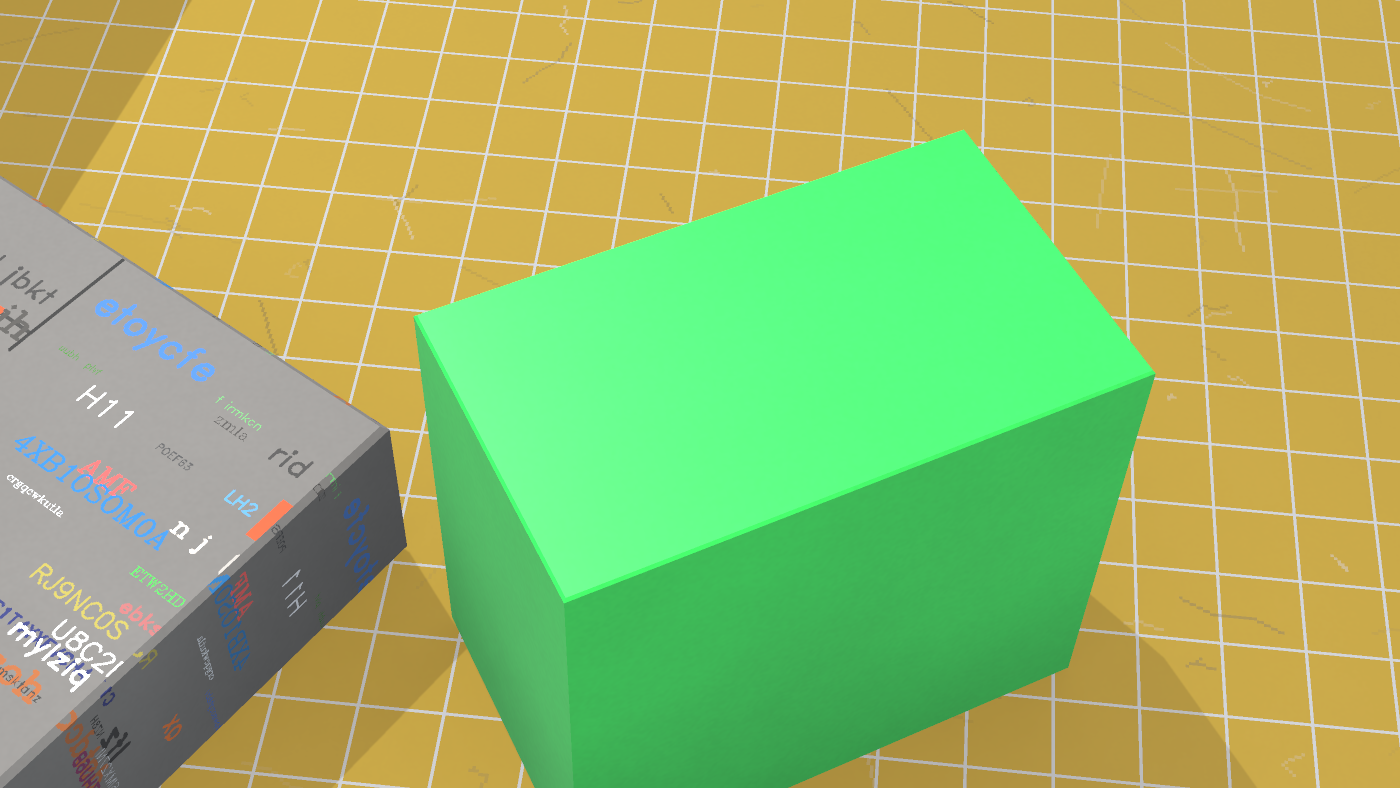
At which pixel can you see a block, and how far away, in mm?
[778,477], 220 mm

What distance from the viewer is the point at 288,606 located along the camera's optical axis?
268 mm

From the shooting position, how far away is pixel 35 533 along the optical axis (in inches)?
10.04

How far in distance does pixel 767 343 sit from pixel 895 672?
0.048 m

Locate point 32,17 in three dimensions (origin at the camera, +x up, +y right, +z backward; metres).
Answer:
(0.062, -0.110, -0.352)

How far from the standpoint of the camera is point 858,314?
23.4cm

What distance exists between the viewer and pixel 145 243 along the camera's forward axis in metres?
0.321

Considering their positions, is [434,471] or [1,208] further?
[1,208]

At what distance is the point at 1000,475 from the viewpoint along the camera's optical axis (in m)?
0.232

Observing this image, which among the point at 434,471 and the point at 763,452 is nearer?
the point at 763,452

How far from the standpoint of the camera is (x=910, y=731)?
0.886ft

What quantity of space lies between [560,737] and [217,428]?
0.206 ft

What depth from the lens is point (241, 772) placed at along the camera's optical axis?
266 mm

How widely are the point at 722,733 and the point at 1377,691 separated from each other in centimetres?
9.0

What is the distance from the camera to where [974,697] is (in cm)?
27.1

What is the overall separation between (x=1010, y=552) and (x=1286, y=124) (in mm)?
128

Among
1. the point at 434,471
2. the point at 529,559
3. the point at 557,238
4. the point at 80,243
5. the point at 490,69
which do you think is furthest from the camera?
the point at 490,69

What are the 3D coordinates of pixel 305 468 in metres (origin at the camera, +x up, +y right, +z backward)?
(-0.009, -0.048, -0.262)
